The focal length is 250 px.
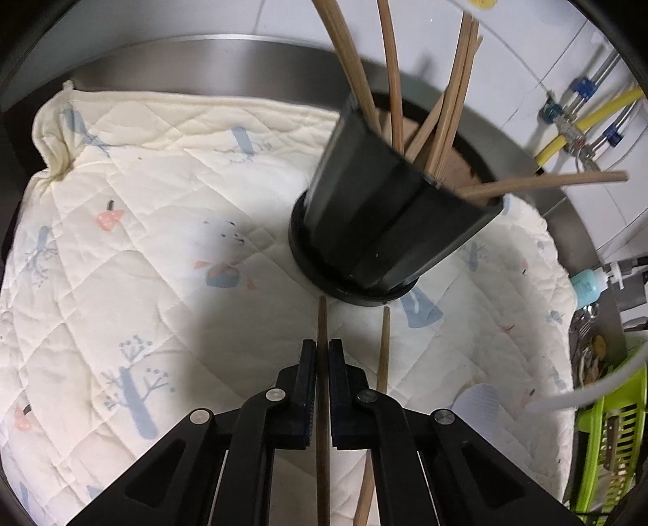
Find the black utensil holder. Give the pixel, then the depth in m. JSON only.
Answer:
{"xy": [385, 223], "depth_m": 0.111}

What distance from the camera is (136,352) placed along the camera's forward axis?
114 mm

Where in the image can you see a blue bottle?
[587, 287]

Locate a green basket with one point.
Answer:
(602, 425)

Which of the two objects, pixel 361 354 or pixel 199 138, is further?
pixel 199 138

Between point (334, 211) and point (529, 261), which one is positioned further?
point (529, 261)

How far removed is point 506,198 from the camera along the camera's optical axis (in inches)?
11.59

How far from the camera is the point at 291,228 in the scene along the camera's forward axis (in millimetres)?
173

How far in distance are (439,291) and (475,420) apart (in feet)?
0.404

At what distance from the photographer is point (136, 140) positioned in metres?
0.159

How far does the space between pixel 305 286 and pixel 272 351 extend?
0.163 ft

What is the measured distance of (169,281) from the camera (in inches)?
5.49

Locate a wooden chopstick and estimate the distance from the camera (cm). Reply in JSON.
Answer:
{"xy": [322, 324], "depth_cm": 15.7}

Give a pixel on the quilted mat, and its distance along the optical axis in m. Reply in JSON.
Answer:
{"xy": [142, 243], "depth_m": 0.142}

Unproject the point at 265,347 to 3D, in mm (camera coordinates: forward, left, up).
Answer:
(144, 35, -40)

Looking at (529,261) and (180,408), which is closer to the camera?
(180,408)

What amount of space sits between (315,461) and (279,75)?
28.9 cm

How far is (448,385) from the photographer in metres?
0.172

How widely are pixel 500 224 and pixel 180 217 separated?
0.402 meters

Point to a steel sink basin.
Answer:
[575,227]

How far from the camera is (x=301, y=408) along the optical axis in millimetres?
75

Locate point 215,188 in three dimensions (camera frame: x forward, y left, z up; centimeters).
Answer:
(17.9, 8.8, 7.5)

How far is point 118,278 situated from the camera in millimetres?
126
